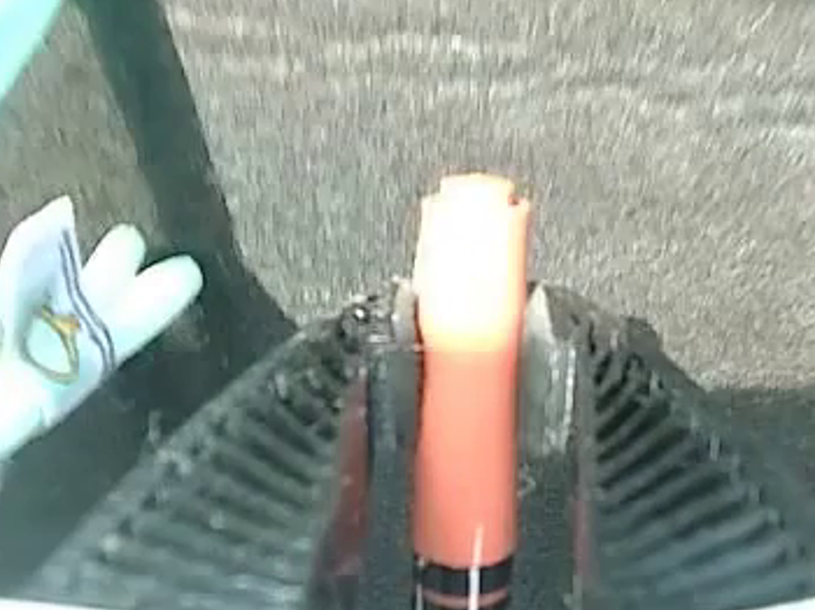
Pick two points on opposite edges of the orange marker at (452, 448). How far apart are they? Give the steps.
True span ≈ 1.2 cm
Opposite edges: (417, 447), (514, 451)
Span in pixels = √((514 - 417)² + (451 - 447)²) = 97 px
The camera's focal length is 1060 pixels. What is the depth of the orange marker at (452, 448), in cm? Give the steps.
Distance = focal length · true span / span in pixels = 1060 · 1.2 / 97 = 13.1 cm
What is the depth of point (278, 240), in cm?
23.3
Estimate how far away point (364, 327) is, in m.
0.124
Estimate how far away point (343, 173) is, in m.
0.229
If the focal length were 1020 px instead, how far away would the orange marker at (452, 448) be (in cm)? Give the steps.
Distance = focal length · true span / span in pixels = 1020 · 1.2 / 97 = 12.6 cm
